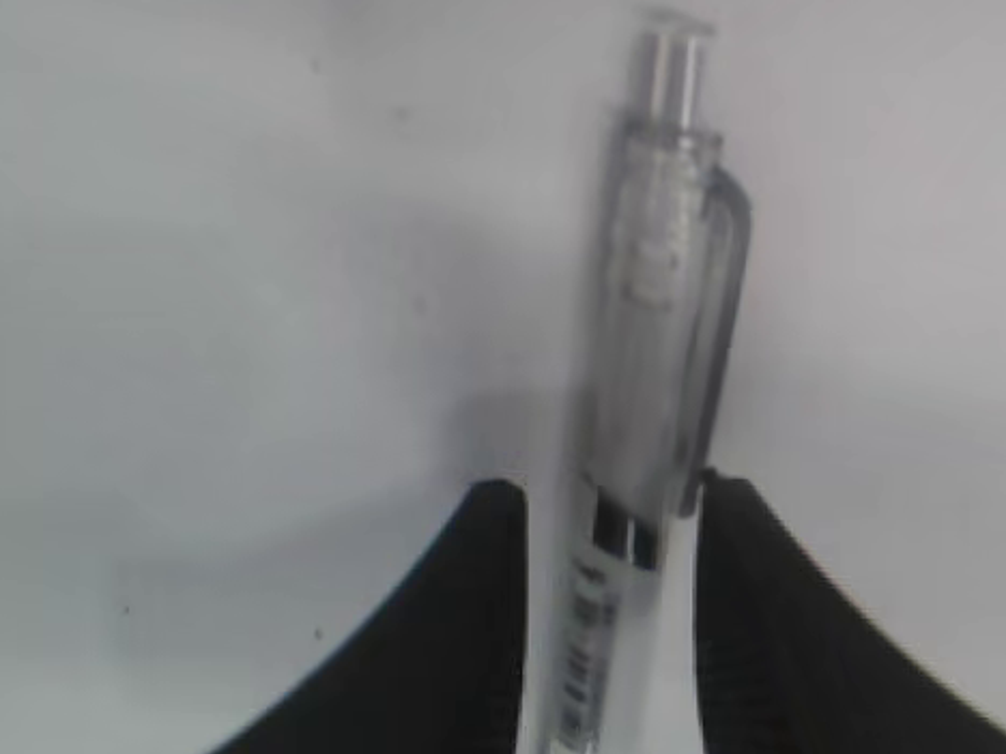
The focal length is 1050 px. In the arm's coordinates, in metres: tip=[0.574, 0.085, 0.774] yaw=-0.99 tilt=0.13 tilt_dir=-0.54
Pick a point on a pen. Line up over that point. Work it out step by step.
Pen: pixel (650, 377)
Going straight down, the gripper lands at: (609, 532)
Error right in the image: about 0.005 m
Error up in the image: about 0.020 m
Image right, in the arm's axes = (cos(yaw), sin(yaw)) = (cos(-0.99), sin(-0.99)) = (0.549, -0.836)
Image up, in the arm's axes = (-sin(yaw), cos(yaw)) = (0.836, 0.549)
Move = error right * image right + error up * image up = 0.005 * (0.549, -0.836) + 0.020 * (0.836, 0.549) = (0.019, 0.007) m
Goal = tip + move = (0.574, 0.085) + (0.019, 0.007) = (0.593, 0.092) m
Distance to move = sqrt(0.019^2 + 0.007^2) = 0.02025 m
Already lined up (within 0.02 m)? 0.02025 >= 0.02, so no
